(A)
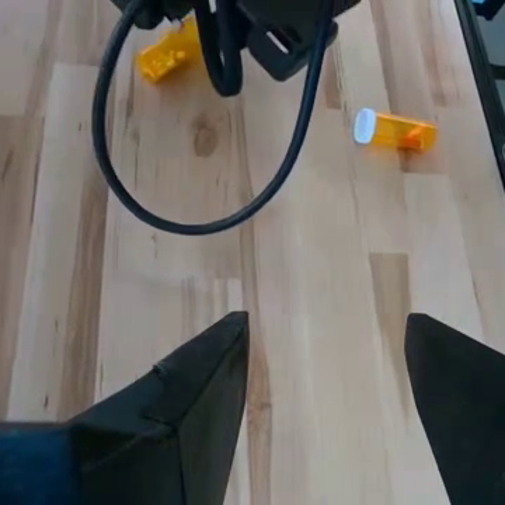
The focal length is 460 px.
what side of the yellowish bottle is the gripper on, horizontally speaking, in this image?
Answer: Left
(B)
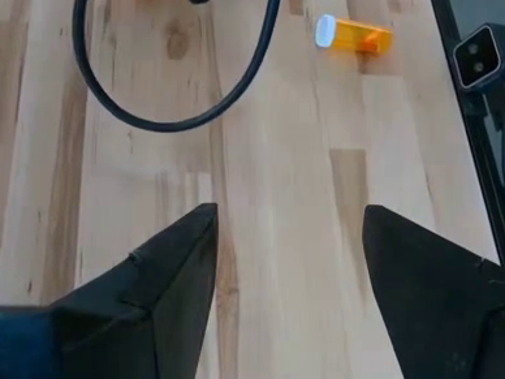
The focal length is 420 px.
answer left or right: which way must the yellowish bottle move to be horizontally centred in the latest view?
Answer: Left
